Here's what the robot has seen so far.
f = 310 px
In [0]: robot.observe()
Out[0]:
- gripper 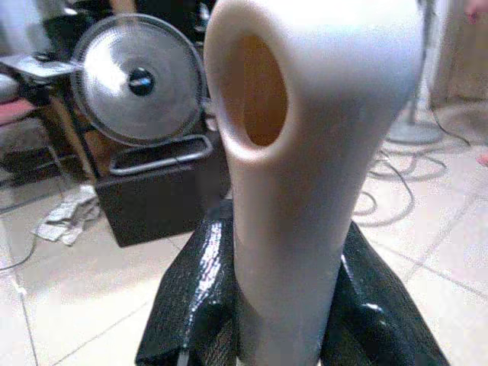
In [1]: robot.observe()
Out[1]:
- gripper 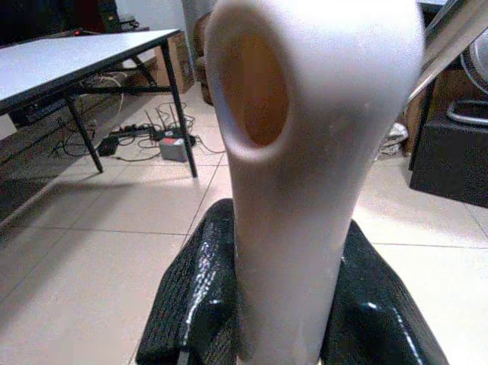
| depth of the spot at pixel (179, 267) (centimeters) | 6 |
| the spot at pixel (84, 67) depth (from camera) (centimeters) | 74 |
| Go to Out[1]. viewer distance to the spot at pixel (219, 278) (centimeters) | 6 |
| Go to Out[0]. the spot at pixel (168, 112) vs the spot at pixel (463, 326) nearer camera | spot at pixel (463, 326) |
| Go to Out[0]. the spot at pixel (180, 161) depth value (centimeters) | 106 |
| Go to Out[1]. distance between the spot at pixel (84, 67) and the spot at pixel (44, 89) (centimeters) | 12 |
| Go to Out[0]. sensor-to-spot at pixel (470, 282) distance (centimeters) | 88 |
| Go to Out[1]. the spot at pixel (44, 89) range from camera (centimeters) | 66 |
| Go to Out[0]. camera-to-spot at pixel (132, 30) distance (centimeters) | 96 |
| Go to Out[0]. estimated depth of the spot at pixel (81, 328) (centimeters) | 89 |
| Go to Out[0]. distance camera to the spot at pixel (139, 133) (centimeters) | 101 |
